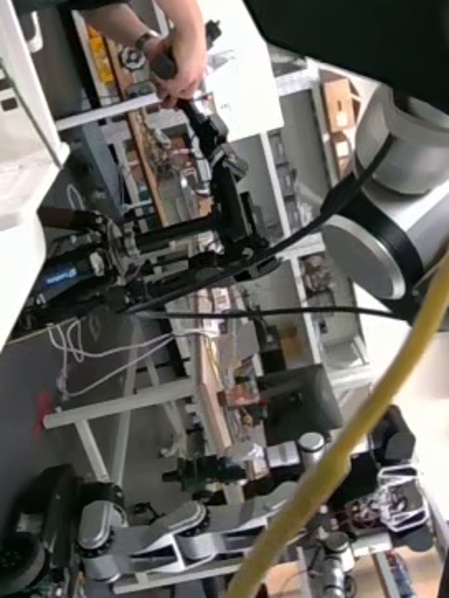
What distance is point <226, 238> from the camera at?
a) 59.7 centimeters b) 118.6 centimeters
b
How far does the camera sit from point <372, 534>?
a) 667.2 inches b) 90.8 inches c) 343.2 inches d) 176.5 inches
b
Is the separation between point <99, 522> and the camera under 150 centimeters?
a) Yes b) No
b
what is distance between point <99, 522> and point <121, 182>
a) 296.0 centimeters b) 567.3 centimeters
a
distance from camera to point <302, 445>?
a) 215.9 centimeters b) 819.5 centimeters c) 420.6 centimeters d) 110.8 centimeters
a
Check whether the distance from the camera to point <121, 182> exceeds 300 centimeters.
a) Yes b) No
a
